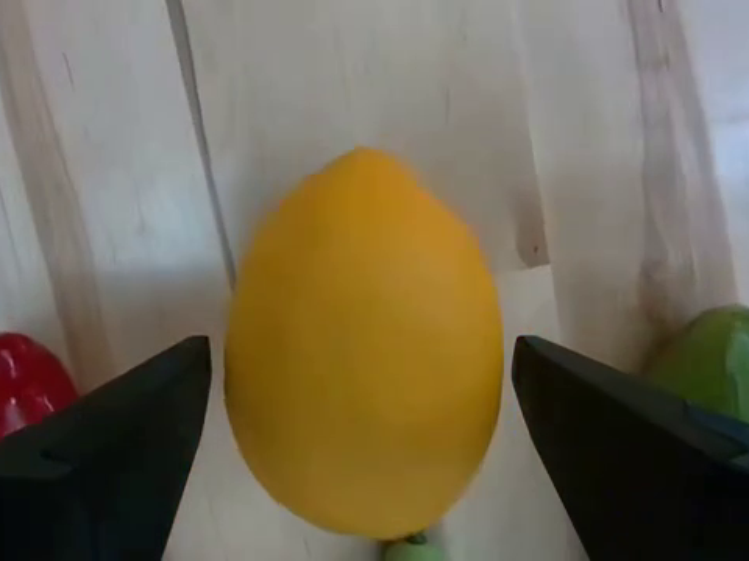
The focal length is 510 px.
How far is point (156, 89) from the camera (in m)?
0.125
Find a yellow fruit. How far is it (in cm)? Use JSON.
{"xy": [365, 340], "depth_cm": 8.6}
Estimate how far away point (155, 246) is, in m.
0.129
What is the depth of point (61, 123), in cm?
12.3
